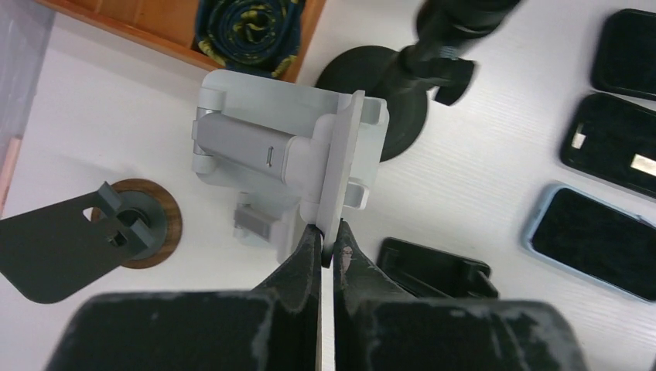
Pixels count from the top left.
[request] How far is the spot at pixel x=298, y=167 from where the picture was taken? Tell me briefly.
[reply] Its depth is about 146 millimetres.
[request] what is distance of the spot at pixel x=448, y=158 to the camera
Tell me briefly.
[reply] It's about 334 millimetres away.
[request] what is distance of the spot at pixel x=603, y=73 to the camera
Tell me briefly.
[reply] Its depth is about 316 millimetres.
[request] need distance the spot at pixel x=624, y=311 to the spot at pixel x=358, y=66
Tell me briefly.
[reply] approx 371 millimetres
[request] For this image, determine the depth of the spot at pixel x=624, y=311. Tell me briefly.
[reply] Looks like 343 millimetres.
[request] does the spot at pixel x=358, y=66 sit further than 200 millimetres away from the lens
Return a boolean.
[reply] True
[request] distance the spot at pixel x=596, y=28 and the spot at pixel x=298, y=167
Tell me briefly.
[reply] The distance is about 351 millimetres.
